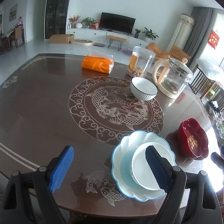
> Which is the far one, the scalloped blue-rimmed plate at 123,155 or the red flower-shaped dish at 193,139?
red flower-shaped dish
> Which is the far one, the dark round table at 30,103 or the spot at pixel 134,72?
spot at pixel 134,72
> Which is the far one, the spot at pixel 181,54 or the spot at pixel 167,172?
spot at pixel 181,54
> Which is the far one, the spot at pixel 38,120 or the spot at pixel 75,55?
spot at pixel 75,55
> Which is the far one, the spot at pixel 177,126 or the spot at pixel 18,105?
spot at pixel 177,126
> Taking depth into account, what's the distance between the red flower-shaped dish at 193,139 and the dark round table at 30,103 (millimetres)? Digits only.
629
